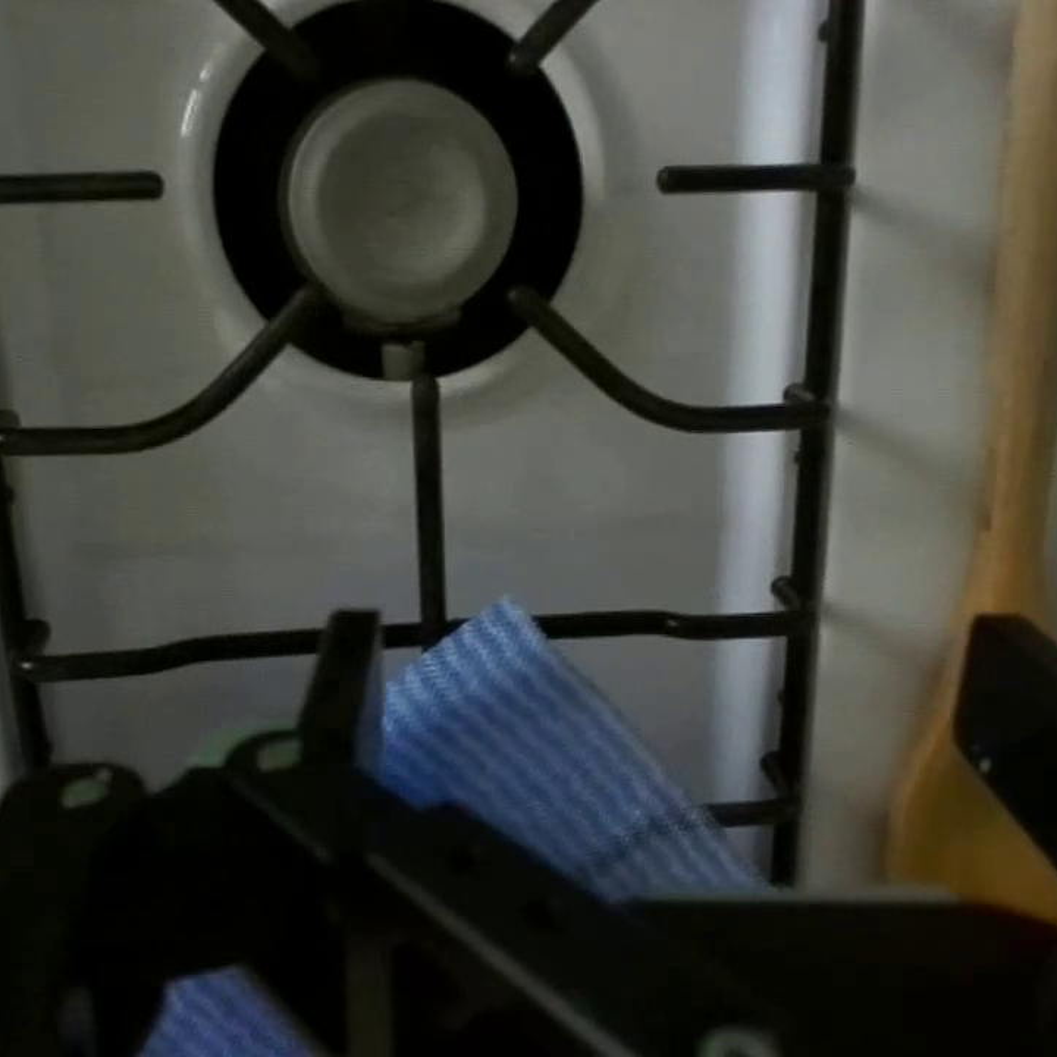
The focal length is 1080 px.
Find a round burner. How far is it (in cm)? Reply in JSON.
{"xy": [401, 163], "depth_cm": 28.0}
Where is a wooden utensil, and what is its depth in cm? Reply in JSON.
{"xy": [962, 849], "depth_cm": 33.6}
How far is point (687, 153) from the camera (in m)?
0.301
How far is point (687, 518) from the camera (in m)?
0.334
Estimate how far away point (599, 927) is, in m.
0.083
